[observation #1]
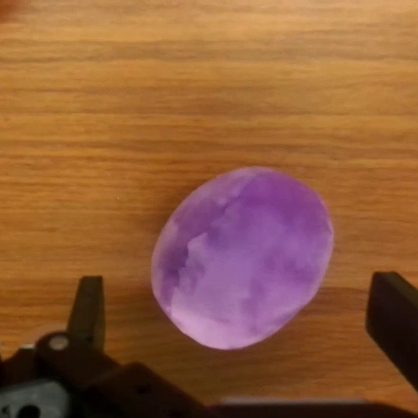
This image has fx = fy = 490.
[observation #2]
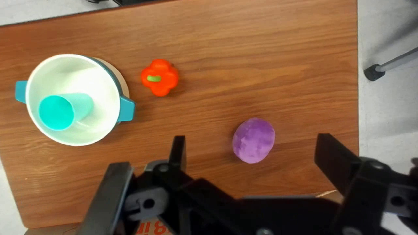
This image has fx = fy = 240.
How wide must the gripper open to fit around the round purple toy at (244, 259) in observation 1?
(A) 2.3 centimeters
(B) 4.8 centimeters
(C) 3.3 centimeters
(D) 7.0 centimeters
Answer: (D) 7.0 centimeters
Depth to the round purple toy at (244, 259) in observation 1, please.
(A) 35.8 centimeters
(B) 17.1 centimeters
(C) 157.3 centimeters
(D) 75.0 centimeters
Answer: (B) 17.1 centimeters
